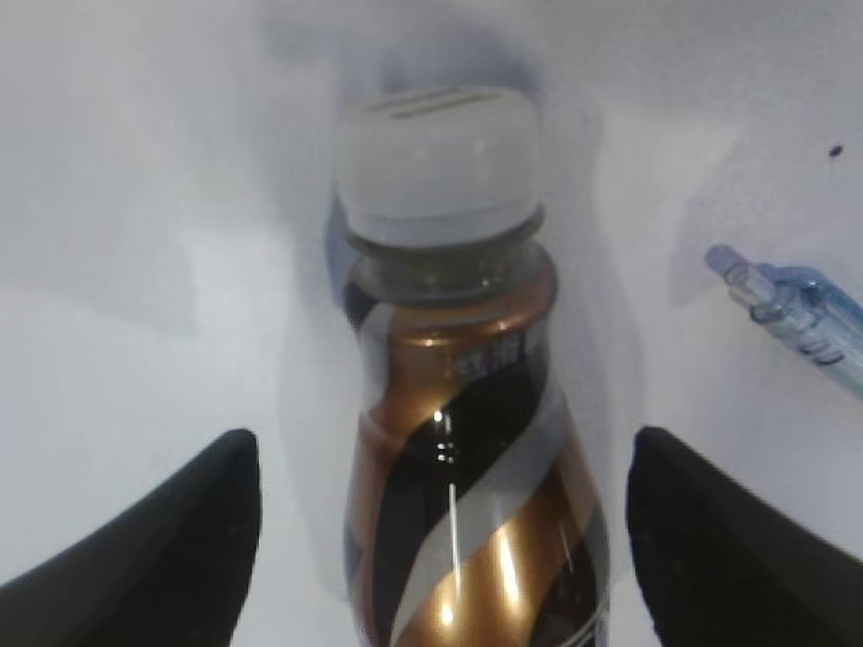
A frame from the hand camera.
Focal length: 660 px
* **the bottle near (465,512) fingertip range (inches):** 0.4
